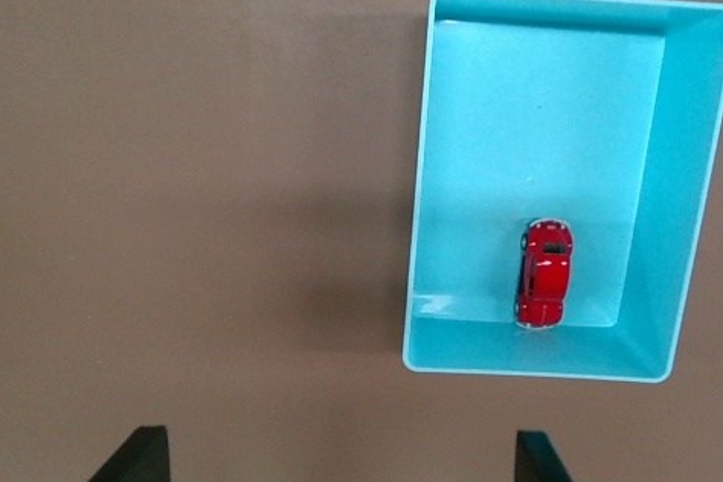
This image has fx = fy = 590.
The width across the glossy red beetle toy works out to 4.5 cm.
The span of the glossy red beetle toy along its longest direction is 10.6 cm.
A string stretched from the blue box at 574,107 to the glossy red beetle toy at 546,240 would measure 13.1 cm.
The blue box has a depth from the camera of 56.6 cm.
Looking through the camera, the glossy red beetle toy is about 56.2 cm away.
